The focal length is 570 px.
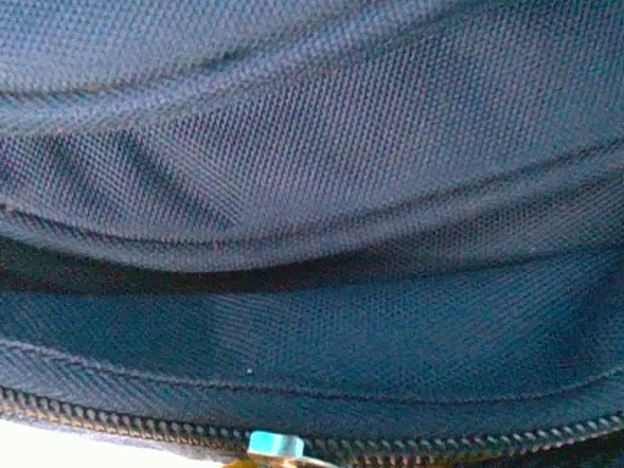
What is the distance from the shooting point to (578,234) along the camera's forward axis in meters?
0.09

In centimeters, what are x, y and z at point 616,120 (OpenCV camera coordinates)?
(4.1, -1.5, 7.6)

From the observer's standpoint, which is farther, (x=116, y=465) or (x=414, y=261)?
(x=116, y=465)

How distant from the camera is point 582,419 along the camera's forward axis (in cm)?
7.5

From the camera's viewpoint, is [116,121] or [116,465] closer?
[116,121]

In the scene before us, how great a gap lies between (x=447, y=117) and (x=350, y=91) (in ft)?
0.04

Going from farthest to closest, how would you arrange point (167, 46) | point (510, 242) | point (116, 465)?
point (116, 465) → point (510, 242) → point (167, 46)

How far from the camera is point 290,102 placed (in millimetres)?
73

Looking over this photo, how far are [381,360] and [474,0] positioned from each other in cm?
4.8

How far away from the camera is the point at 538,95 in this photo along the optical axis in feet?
0.24

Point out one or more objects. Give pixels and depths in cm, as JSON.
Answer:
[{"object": "zipper track", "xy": [72, 411], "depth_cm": 7.2}]

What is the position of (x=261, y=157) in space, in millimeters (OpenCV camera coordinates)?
(-7, -10, 77)

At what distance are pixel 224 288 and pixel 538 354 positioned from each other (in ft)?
0.16

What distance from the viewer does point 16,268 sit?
3.47 inches

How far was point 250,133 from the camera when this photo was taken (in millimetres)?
75

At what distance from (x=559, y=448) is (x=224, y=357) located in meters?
0.06

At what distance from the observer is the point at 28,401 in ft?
0.24

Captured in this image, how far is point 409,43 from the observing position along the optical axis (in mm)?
71
